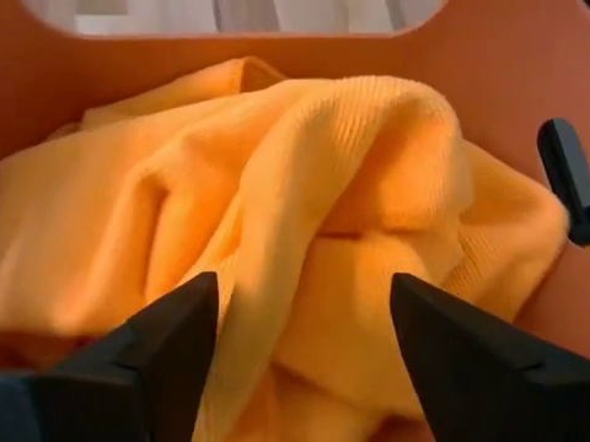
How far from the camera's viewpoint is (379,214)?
0.141 metres

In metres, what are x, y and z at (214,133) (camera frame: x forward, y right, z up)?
(0.139, -0.028, 0.031)

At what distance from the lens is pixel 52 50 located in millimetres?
157

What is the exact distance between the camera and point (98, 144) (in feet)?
0.518

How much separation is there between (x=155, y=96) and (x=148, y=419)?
0.523ft

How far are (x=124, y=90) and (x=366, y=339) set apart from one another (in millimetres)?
157

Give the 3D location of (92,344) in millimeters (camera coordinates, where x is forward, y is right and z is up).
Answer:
(64, -34, -21)

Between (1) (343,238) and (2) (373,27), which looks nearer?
(1) (343,238)

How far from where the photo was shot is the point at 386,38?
199 millimetres

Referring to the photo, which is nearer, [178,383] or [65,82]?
[178,383]

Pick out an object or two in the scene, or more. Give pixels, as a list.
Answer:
- orange towels (283,233)

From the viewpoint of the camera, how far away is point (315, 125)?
0.400 feet

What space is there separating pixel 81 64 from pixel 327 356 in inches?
6.27

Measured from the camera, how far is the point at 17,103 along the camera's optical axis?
15.7 cm

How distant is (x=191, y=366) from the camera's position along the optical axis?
0.079m

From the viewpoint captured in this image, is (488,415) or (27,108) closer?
(488,415)

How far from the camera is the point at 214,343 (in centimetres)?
9.8

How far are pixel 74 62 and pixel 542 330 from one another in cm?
23.6
